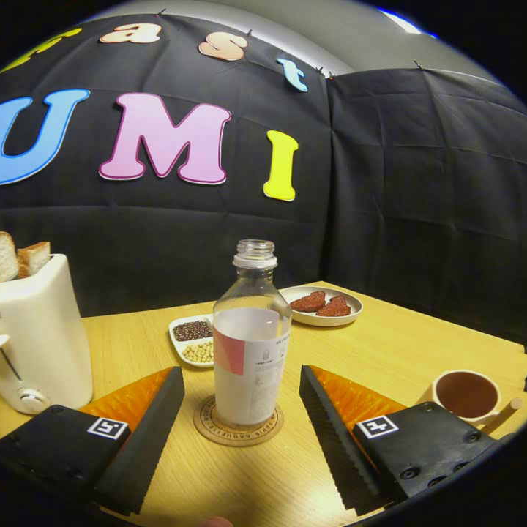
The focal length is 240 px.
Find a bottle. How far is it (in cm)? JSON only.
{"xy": [252, 315], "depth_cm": 15.4}
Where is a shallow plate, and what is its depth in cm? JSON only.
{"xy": [294, 293], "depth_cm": 61.3}
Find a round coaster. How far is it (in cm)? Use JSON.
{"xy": [229, 436], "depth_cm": 17.8}
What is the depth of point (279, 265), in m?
0.91
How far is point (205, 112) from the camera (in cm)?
55.4
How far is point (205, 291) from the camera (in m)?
0.70
